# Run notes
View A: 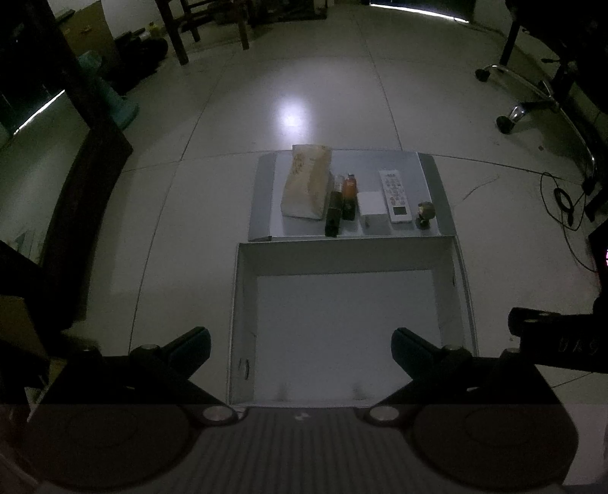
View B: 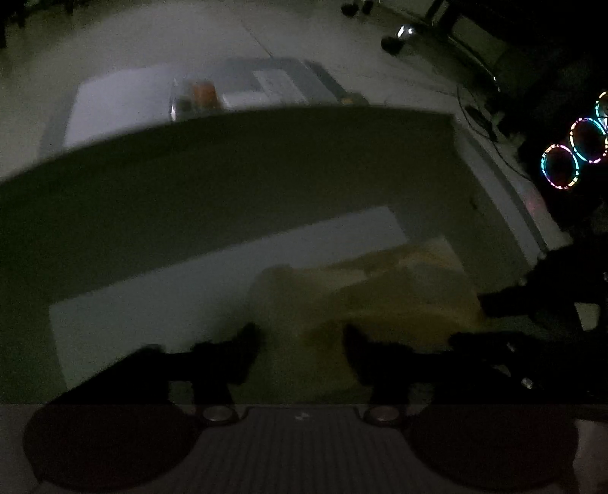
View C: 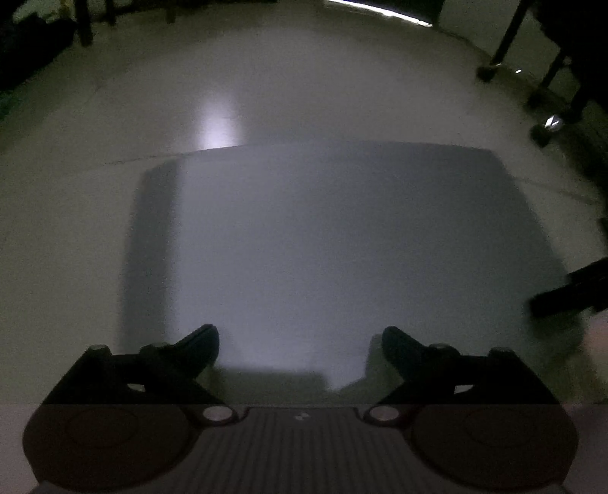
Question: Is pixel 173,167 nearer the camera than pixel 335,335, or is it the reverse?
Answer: Pixel 335,335.

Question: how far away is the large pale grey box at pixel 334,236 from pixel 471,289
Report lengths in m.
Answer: 0.102 m.

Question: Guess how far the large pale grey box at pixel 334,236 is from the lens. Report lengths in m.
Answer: 0.172 m.

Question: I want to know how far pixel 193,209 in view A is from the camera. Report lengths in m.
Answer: 0.633 m.

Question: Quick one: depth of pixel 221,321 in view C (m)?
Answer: 0.142 m.

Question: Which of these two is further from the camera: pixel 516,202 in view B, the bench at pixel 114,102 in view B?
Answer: The bench at pixel 114,102 in view B.

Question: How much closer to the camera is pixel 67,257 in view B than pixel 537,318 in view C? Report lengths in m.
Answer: 0.027 m.

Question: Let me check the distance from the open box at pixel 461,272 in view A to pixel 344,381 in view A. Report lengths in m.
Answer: 0.268 m.

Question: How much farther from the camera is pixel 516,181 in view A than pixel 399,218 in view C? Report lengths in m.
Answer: 0.421 m.

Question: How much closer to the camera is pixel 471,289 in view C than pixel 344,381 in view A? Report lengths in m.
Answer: 0.293 m.

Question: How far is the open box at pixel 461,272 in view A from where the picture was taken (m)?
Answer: 0.392 m.

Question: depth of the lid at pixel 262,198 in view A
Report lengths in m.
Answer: 0.619 m.

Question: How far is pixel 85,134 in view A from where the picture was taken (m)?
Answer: 0.545 m.

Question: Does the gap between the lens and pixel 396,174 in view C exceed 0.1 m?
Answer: Yep.

